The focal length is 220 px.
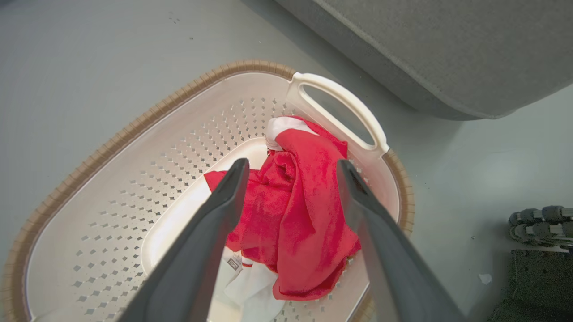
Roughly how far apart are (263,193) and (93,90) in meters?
0.350

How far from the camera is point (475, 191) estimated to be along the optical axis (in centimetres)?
37.7

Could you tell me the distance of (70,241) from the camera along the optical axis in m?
0.166

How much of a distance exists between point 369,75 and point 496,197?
0.317 m

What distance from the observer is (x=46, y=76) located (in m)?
0.341

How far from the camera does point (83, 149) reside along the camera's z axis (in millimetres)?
317

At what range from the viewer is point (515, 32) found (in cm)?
19.0

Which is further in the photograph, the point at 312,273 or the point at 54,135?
the point at 54,135

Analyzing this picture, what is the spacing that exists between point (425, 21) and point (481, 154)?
30.6cm

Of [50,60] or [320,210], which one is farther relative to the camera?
[50,60]

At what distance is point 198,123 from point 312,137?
117 mm

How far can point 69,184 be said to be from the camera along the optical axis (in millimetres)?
151

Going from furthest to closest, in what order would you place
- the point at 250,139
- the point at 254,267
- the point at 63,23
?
the point at 63,23 > the point at 250,139 > the point at 254,267

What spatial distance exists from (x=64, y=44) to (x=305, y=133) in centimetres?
46.4

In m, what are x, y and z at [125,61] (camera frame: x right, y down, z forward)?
(-0.276, -0.158, 0.364)

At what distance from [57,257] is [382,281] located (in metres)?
0.228

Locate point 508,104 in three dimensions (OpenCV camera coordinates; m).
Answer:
(0.263, -0.058, 0.248)

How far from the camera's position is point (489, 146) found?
1.331ft

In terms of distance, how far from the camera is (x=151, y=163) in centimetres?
20.8

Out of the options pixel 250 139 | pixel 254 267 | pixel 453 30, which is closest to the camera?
pixel 453 30

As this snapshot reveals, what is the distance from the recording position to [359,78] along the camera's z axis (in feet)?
1.345

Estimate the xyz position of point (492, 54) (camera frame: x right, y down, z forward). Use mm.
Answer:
(211, -102, 214)

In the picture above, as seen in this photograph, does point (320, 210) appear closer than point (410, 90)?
Yes
